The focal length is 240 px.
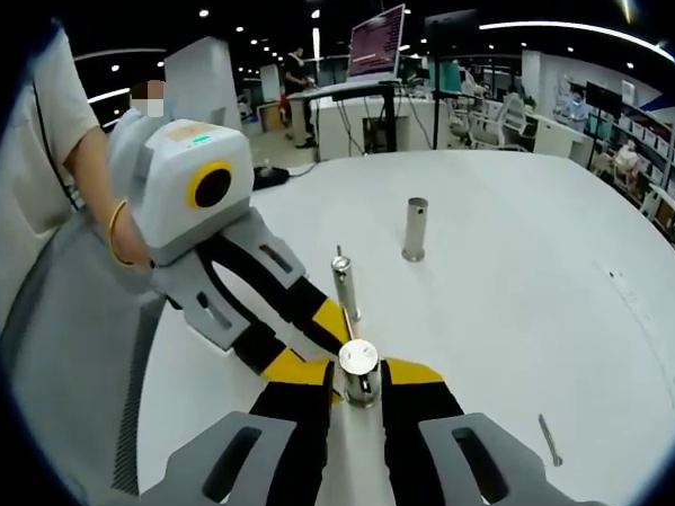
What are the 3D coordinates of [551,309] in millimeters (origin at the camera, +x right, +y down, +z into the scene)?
(210, 56, 160)

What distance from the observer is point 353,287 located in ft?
0.56

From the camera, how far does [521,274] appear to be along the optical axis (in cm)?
20.2

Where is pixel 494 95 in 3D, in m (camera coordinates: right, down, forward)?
(3.510, -3.654, 3.681)

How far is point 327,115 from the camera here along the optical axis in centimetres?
167.8

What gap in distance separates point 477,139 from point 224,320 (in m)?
2.34

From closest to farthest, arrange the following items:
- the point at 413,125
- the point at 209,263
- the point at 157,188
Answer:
the point at 157,188 → the point at 209,263 → the point at 413,125

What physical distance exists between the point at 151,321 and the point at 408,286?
0.30 metres

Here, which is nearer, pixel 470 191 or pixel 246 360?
pixel 246 360

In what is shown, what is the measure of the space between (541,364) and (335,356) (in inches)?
6.87

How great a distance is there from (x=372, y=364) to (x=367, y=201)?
0.28 metres

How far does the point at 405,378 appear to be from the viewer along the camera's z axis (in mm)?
84

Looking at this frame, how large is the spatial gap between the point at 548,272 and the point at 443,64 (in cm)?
180.7

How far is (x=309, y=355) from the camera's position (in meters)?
0.17

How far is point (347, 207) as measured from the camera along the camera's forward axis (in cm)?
34.0

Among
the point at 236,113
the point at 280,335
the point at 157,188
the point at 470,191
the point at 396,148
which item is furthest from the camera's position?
the point at 236,113

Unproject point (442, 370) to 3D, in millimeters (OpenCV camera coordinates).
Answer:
(76, 87, 149)

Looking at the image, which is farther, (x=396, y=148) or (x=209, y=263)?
(x=396, y=148)

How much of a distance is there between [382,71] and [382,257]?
1.857 ft

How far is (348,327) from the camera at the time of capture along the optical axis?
5.63 inches

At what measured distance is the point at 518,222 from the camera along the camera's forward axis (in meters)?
0.27

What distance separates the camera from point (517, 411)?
10.5 centimetres

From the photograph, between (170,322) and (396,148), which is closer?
(170,322)
